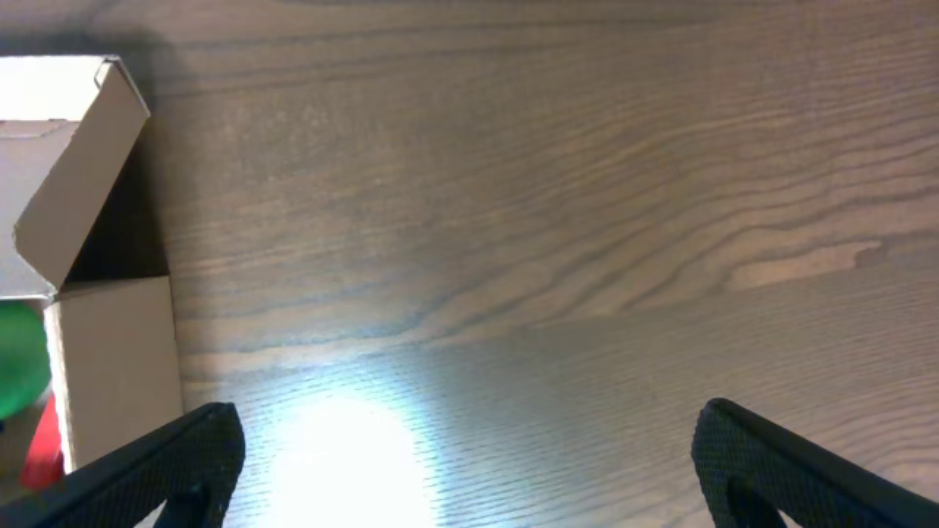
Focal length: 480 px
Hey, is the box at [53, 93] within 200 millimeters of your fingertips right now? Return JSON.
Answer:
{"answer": false}
